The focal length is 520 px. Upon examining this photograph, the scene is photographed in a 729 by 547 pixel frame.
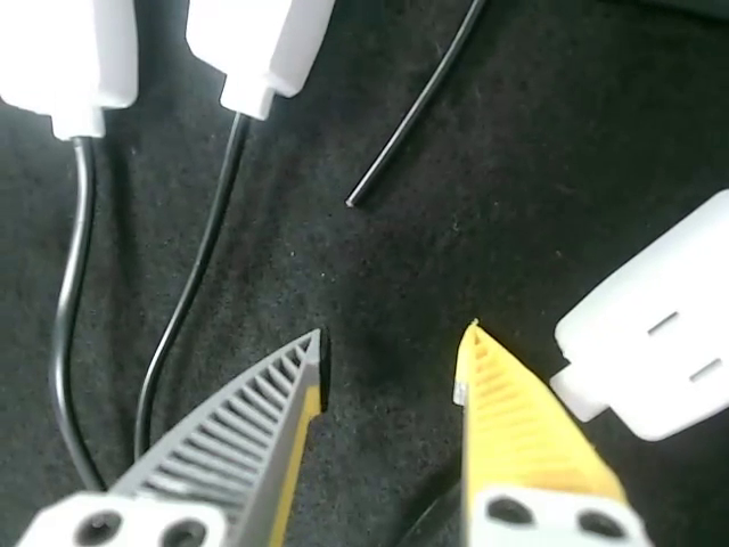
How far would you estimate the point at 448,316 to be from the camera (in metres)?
0.13

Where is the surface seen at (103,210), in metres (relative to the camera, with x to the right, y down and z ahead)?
(-0.068, -0.015, 0.143)

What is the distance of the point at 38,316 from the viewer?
5.93 inches

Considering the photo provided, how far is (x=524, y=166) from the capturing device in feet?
0.40

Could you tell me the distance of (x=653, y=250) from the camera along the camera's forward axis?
11.2cm

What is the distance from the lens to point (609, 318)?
4.33 inches

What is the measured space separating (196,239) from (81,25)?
0.181 ft

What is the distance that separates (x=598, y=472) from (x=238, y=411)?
63mm

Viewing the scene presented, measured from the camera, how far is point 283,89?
0.12 m

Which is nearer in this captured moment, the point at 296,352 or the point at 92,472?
the point at 296,352

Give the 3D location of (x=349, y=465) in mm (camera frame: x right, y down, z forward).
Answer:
(-1, 53, 137)

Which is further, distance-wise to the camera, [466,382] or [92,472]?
[92,472]

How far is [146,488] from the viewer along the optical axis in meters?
0.08

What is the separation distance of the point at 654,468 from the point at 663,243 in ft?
0.18

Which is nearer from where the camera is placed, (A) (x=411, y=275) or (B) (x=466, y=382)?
(B) (x=466, y=382)

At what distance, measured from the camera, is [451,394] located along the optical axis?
13.0 cm

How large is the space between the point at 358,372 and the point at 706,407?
0.247 feet
